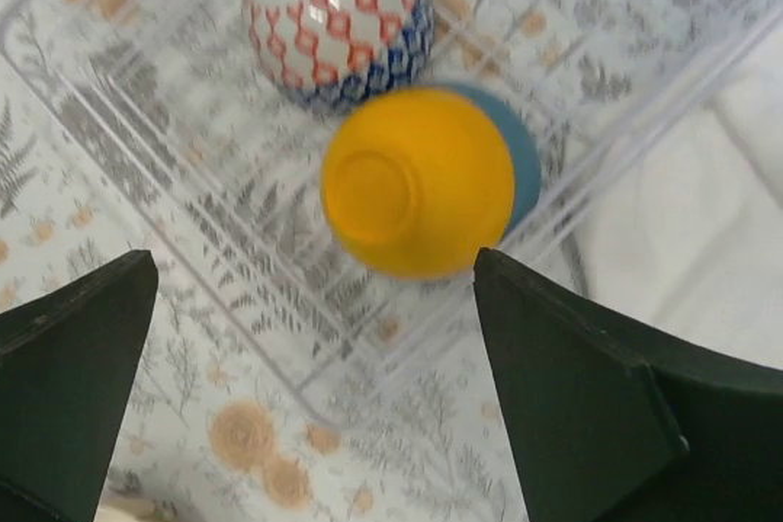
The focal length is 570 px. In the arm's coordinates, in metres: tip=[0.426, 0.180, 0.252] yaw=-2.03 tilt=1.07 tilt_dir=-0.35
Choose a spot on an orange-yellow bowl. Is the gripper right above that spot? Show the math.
Orange-yellow bowl: pixel (416, 169)
Spot straight below the gripper: (388, 285)
Gap right in the picture ~ 0.023 m
Gap up in the picture ~ 0.053 m
Picture right, in the arm's axes = (cos(yaw), sin(yaw)) = (cos(-2.03), sin(-2.03)) = (-0.443, -0.896)
Picture up, in the arm's axes = (-sin(yaw), cos(yaw)) = (0.896, -0.443)
Move = gap right * picture right + gap up * picture up = 0.023 * (-0.443, -0.896) + 0.053 * (0.896, -0.443) = (0.037, -0.044) m
Goal = tip + move = (0.426, 0.180) + (0.037, -0.044) = (0.463, 0.136) m
Distance to move = sqrt(0.037**2 + (-0.044)**2) = 0.057 m
Lined up (within 0.02 m)? 0.057 >= 0.02, so no
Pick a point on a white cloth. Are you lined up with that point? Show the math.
White cloth: pixel (682, 240)
Spot straight below the gripper: (388, 285)
Gap right in the picture ~ 0.170 m
Gap up in the picture ~ 0.024 m
Picture right, in the arm's axes = (cos(yaw), sin(yaw)) = (cos(-2.03), sin(-2.03)) = (-0.443, -0.896)
Picture up, in the arm's axes = (-sin(yaw), cos(yaw)) = (0.896, -0.443)
Move = gap right * picture right + gap up * picture up = 0.170 * (-0.443, -0.896) + 0.024 * (0.896, -0.443) = (-0.054, -0.163) m
Goal = tip + move = (0.426, 0.180) + (-0.054, -0.163) = (0.372, 0.017) m
Distance to move = sqrt((-0.054)**2 + (-0.163)**2) = 0.172 m
Lined up (within 0.02 m)? 0.172 >= 0.02, so no
